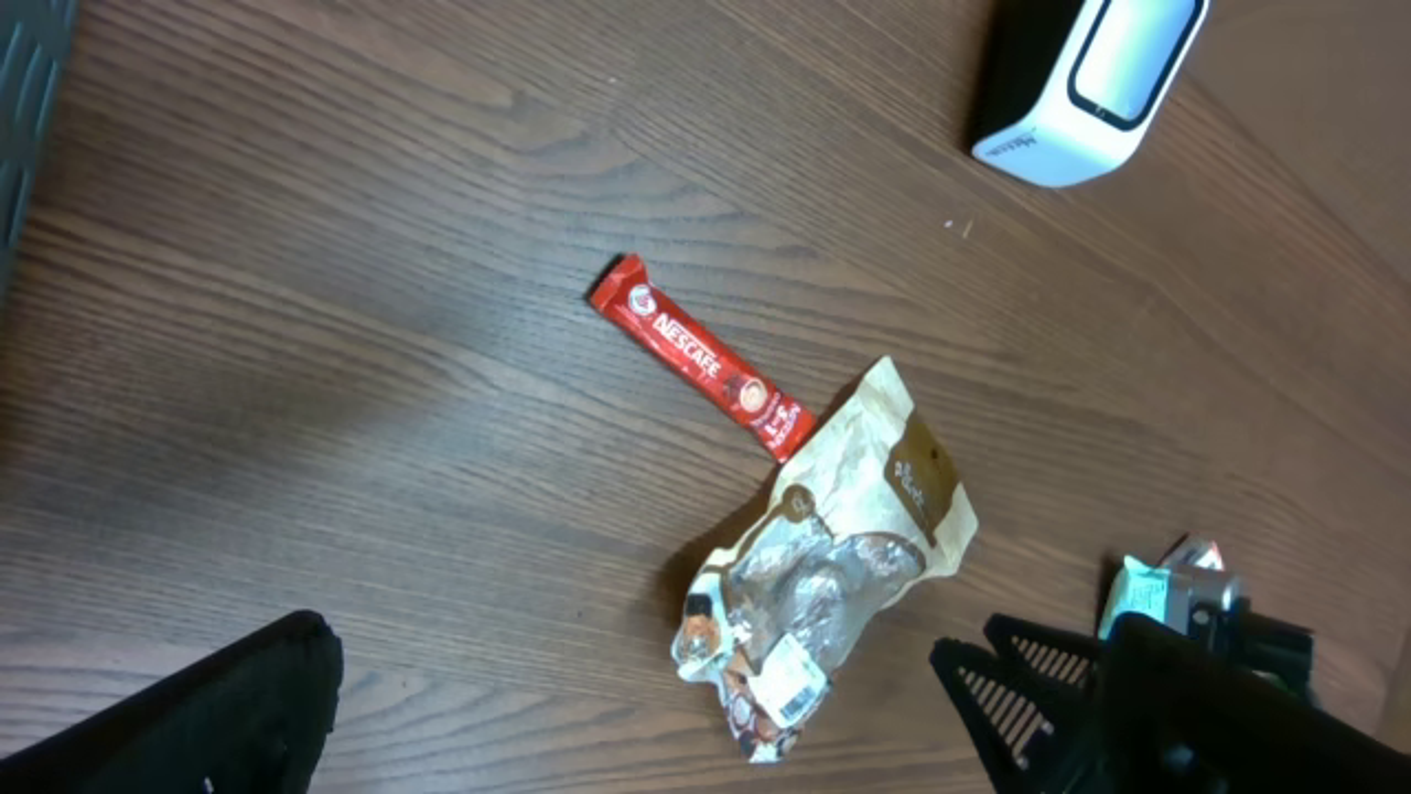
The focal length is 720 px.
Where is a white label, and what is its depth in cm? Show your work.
Pixel: (790, 682)
Opposite edges: (763, 708), (812, 659)
Apparent size = √((812 - 763)² + (708 - 659)²) = 69 px
Real size ≈ 4.0 cm
Distance from the camera = focal length · real size / apparent size = 720 · 4.0 / 69 = 41.7 cm
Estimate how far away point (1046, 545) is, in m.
0.55
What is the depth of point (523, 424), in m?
0.36
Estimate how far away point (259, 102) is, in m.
0.29
